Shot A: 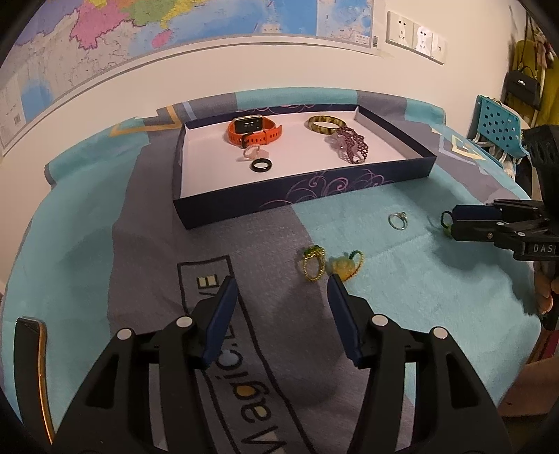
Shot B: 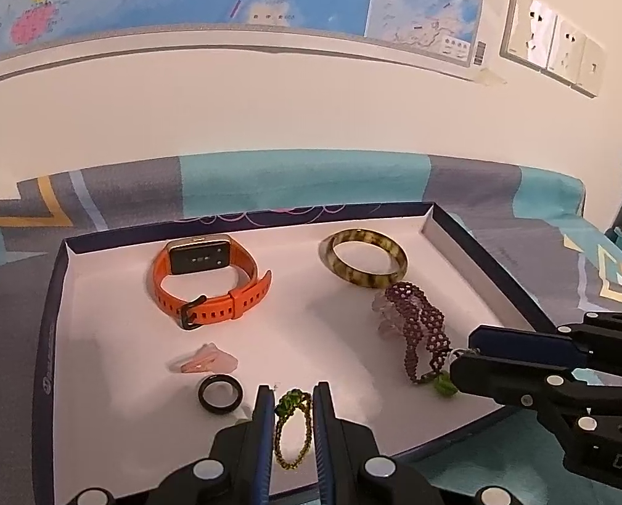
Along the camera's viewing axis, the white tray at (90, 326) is 19.4 cm out.
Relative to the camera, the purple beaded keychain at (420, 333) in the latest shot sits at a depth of 20.9 cm.
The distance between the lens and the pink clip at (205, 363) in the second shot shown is 18.4 cm.
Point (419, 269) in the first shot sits 14.2 cm from the camera.
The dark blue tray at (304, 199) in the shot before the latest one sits 18.9 cm from the camera.
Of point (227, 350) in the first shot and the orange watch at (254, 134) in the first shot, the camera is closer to point (227, 350) in the first shot.
